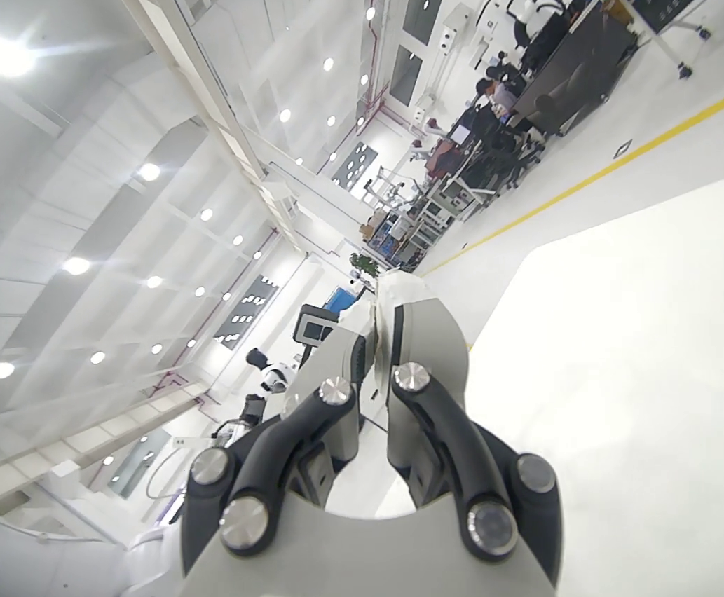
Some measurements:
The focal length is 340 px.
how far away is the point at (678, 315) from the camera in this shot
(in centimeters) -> 28.7 centimeters.
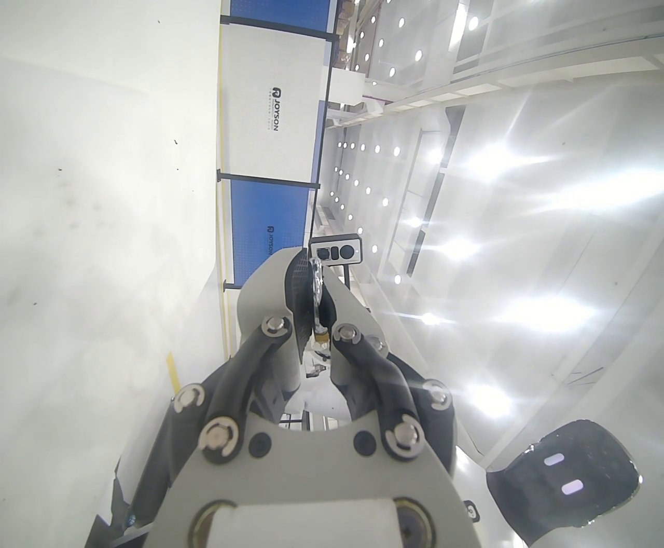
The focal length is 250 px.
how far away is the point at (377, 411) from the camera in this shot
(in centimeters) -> 7.1 centimeters.
